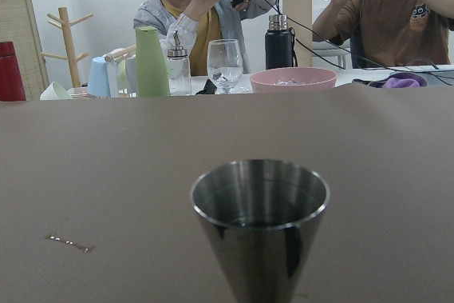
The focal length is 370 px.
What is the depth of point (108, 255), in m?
0.282
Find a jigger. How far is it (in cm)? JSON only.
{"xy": [260, 209], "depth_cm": 14.9}
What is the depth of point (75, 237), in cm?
30.8
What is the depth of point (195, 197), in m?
0.131
